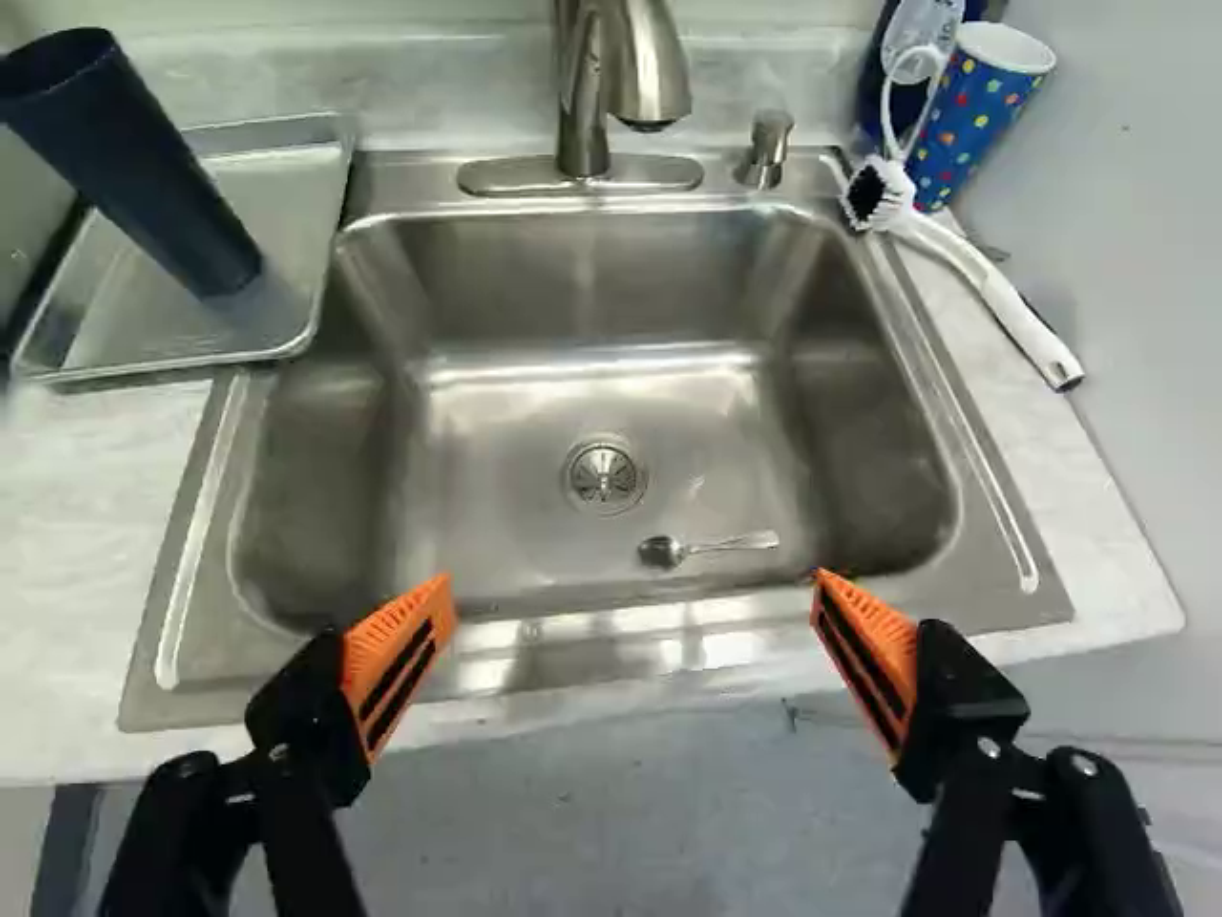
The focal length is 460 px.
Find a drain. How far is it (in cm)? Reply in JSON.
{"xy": [604, 478], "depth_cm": 58.0}
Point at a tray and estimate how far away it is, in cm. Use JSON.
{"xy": [111, 316], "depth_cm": 38.0}
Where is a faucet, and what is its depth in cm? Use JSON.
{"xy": [621, 65], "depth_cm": 24.5}
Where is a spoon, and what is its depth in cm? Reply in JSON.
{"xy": [663, 553], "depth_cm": 53.4}
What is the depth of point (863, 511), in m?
0.455
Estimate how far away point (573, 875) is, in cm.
91.5
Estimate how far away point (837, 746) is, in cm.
105.0
